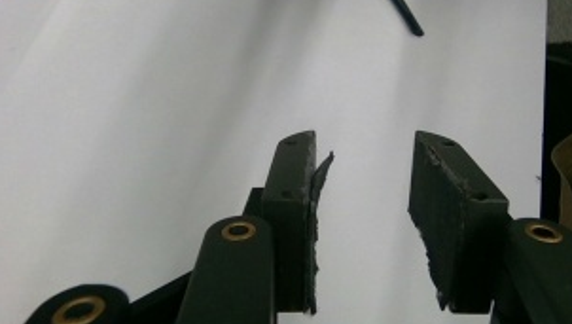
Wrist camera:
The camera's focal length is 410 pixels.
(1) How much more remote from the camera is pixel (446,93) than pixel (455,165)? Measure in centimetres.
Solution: Around 14.1 centimeters, I think.
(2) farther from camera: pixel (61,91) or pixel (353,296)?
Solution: The farther one is pixel (61,91).
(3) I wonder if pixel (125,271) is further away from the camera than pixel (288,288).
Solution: yes
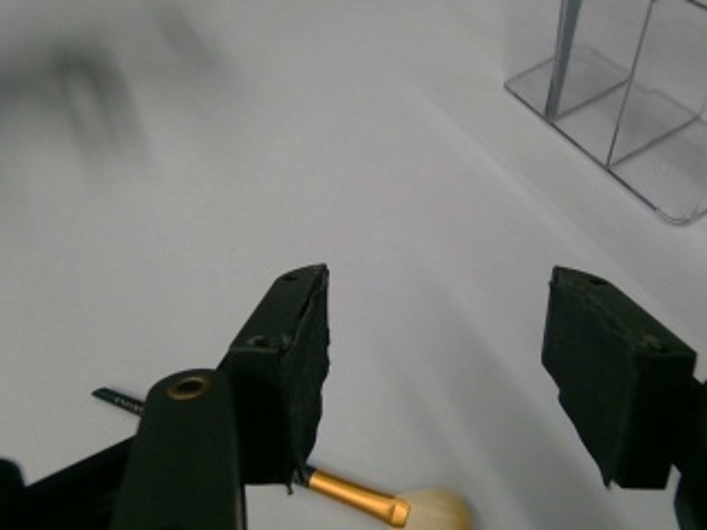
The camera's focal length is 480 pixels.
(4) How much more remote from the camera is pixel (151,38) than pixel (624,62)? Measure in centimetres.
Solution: Around 21.9 centimeters, I think.
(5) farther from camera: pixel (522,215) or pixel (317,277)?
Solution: The farther one is pixel (522,215).
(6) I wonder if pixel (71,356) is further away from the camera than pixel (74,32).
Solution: no
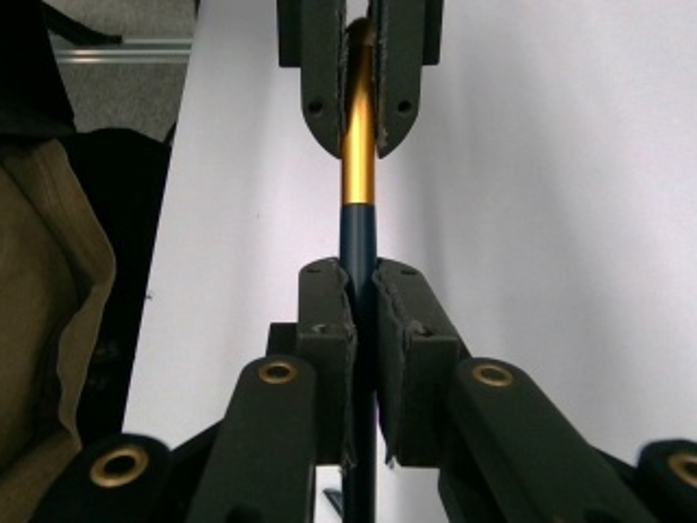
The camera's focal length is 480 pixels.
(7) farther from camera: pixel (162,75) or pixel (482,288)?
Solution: The farther one is pixel (162,75).
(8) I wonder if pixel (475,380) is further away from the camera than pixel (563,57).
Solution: no
